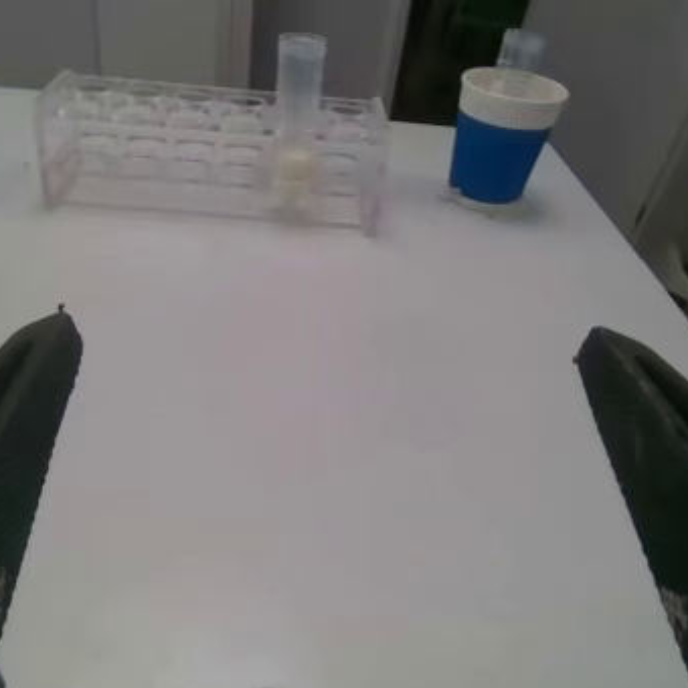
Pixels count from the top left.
Measured across, the cup at pixel 510,100 comes to 6.4 cm.
The cup at pixel 510,100 lies at roughly 45.2 cm from the camera.
In the real world, the longest dimension of the cup at pixel 510,100 is about 9.7 cm.
